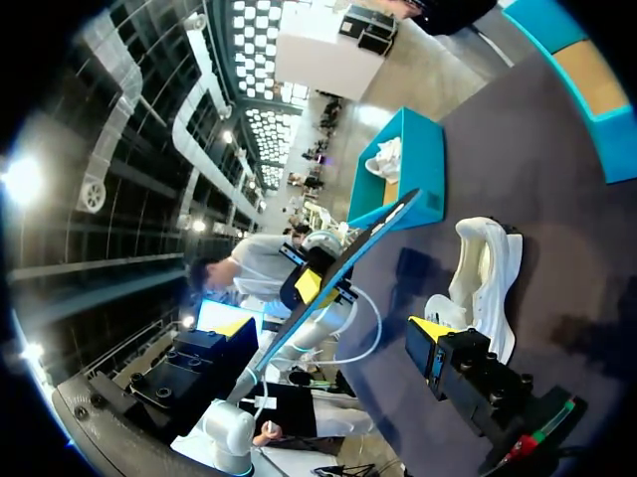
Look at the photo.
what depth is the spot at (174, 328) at 516.4 centimeters
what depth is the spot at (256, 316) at 184.2 centimeters
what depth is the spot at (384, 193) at 82.4 centimeters
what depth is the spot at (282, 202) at 725.9 centimeters
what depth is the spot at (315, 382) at 286.1 centimeters
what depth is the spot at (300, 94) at 571.2 centimeters
